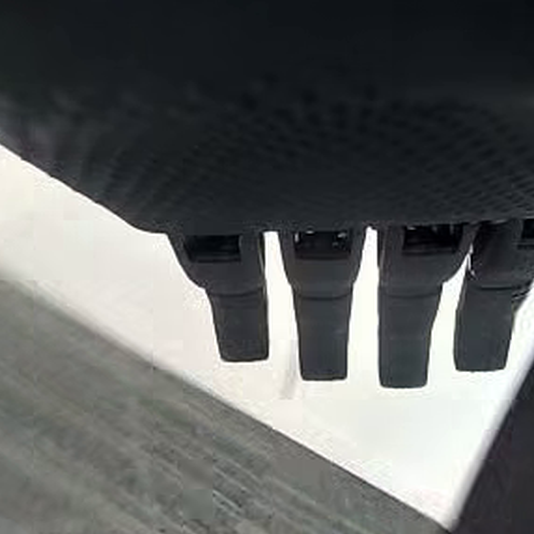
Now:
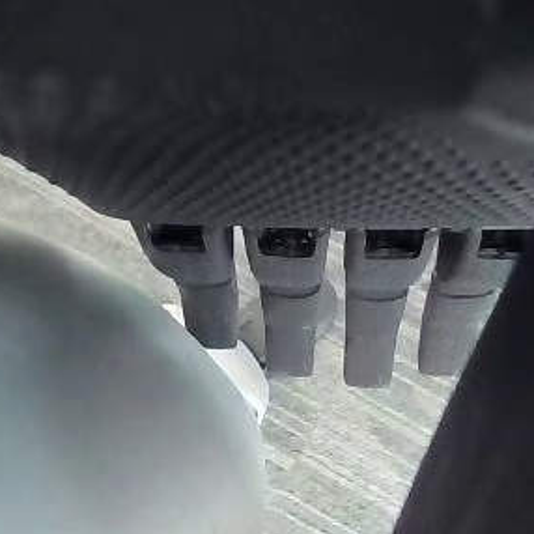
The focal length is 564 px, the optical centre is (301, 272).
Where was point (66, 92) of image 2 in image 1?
on the gripper
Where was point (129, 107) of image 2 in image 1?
on the gripper
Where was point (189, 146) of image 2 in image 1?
on the gripper
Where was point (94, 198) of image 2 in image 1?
on the gripper
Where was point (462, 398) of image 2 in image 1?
on the gripper
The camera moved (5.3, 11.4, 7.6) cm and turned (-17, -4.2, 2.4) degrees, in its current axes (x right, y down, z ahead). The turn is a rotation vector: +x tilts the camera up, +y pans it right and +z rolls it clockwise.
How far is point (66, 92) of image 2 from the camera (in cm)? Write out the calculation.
In image 1: it moves with the camera, so can't triangulate
Depth ≈ 6.3 cm
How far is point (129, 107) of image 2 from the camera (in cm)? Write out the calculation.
In image 1: it moves with the camera, so can't triangulate
Depth ≈ 6.4 cm
